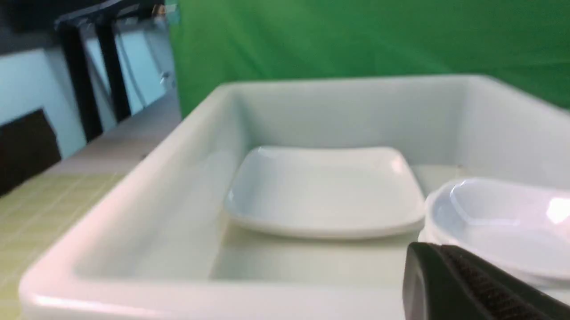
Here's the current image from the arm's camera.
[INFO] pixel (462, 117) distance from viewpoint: 59.6 cm.
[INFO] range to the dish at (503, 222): 30.6 cm.
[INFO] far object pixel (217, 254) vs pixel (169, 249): Pixel (217, 254).
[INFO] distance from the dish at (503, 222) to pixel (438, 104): 32.4 cm.
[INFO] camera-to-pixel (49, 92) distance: 120.1 cm.
